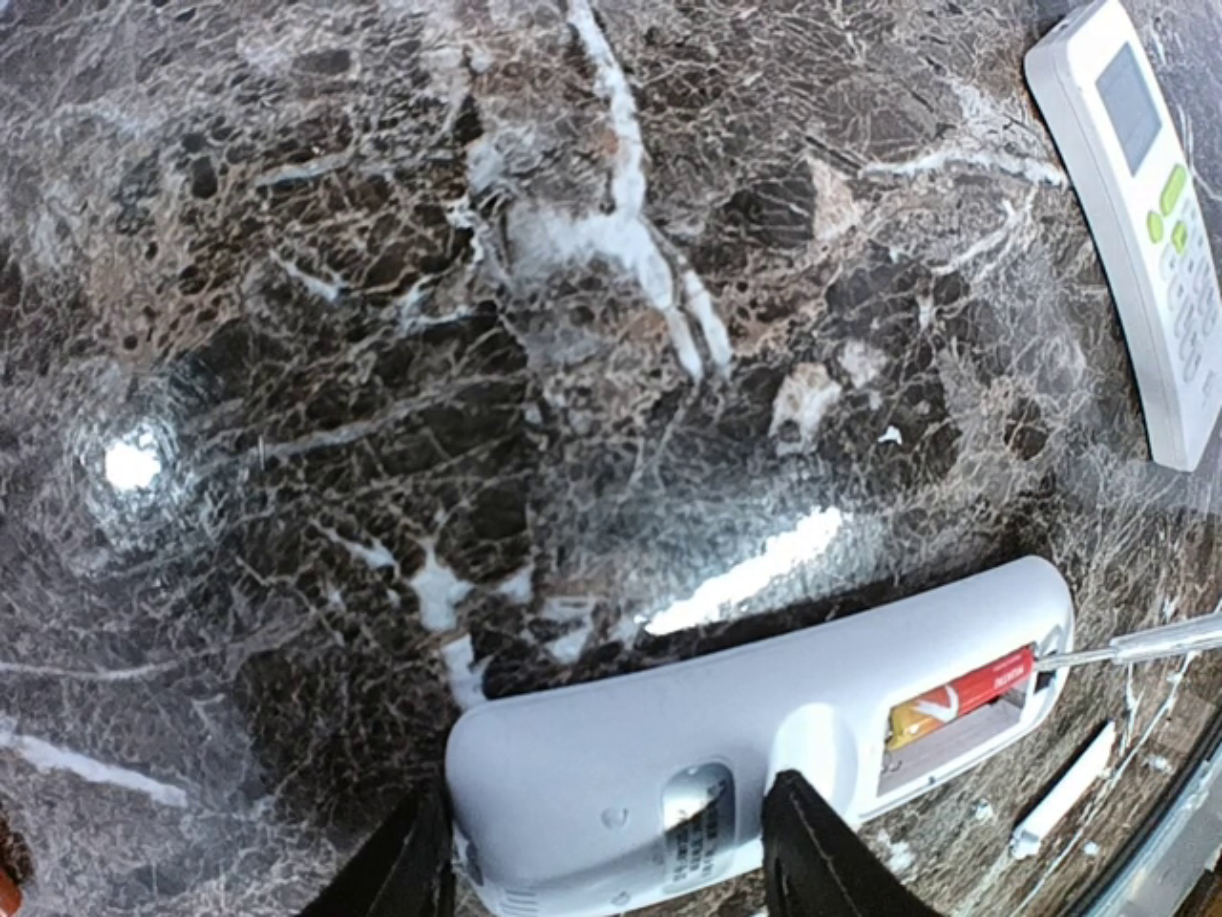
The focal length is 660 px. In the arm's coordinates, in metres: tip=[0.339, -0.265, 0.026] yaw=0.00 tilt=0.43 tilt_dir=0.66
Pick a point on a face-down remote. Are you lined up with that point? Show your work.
Face-down remote: at (745, 738)
Going straight down, the gripper lands at: (610, 809)
Offset right in the picture ≈ 0.020 m
Offset up in the picture ≈ 0.012 m
Picture right, in the arm's axes = (cos(yaw), sin(yaw)) = (cos(0.00), sin(0.00)) = (1.000, 0.000)
Picture up, in the arm's axes = (-sin(yaw), cos(yaw)) = (0.000, 1.000)
Move = offset right × picture right + offset up × picture up = 0.020 × (1.000, 0.000) + 0.012 × (0.000, 1.000) = (0.020, 0.012) m
New position = tip + move = (0.339, -0.265) + (0.020, 0.012) = (0.359, -0.253) m
Distance to move = √(0.020² + 0.012²) = 0.023 m
Lined up (within 0.02 m)? 0.023 ≥ 0.02, so no
